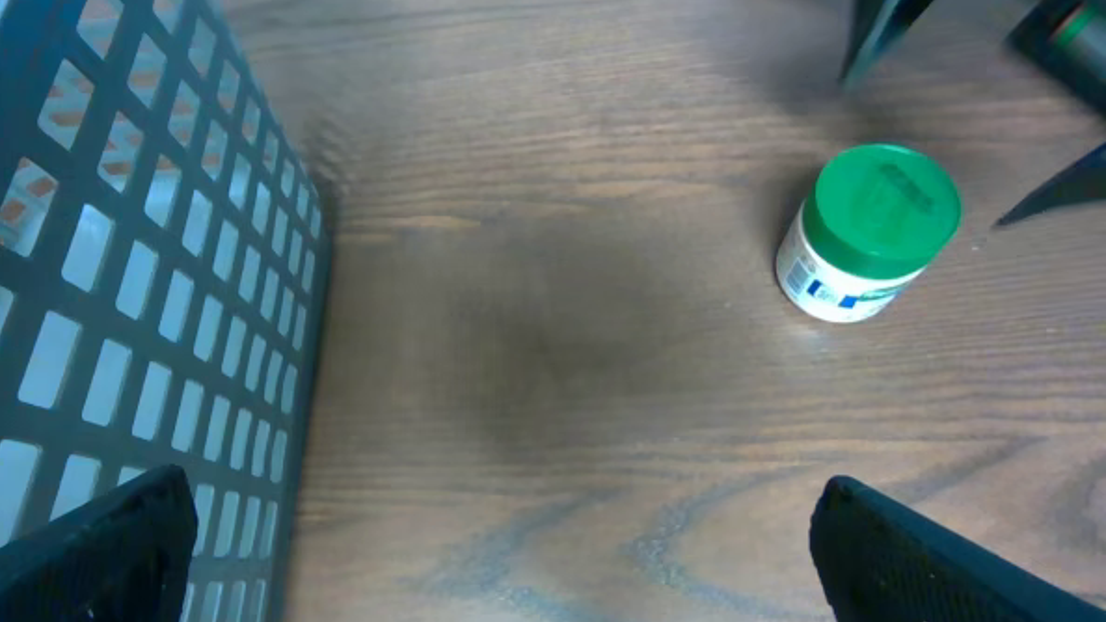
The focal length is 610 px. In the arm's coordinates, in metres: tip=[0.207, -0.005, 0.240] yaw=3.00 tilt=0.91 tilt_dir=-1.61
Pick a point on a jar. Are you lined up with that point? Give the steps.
Jar: at (876, 220)
Where the gripper would land if lowered straight down: (575, 563)
Offset right in the image ≈ 0.153 m
Offset up in the image ≈ 0.147 m
Image right, in the arm's axes = (cos(yaw), sin(yaw)) = (cos(3.00), sin(3.00)) = (-0.990, 0.141)
Image up, in the arm's axes = (-sin(yaw), cos(yaw)) = (-0.141, -0.990)
Move = offset right * image right + offset up * image up = 0.153 * (-0.990, 0.141) + 0.147 * (-0.141, -0.990) = (-0.172, -0.124) m
Target = tip + move = (0.207, -0.005) + (-0.172, -0.124) = (0.035, -0.129) m
Length of the move = sqrt((-0.172)^2 + (-0.124)^2) = 0.212 m
Lined up (within 0.02 m)? 0.212 >= 0.02, so no
